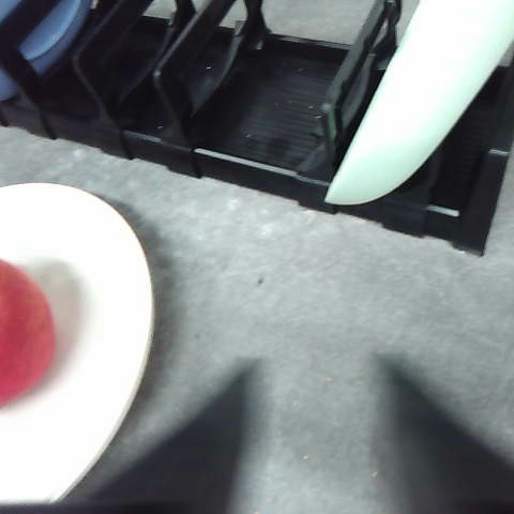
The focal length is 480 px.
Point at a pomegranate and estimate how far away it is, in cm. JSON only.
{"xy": [10, 326], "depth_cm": 21.8}
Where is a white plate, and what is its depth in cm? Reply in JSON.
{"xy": [31, 449], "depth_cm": 24.1}
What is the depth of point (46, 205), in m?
0.29
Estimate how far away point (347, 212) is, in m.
0.27
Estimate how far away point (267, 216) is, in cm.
28.4
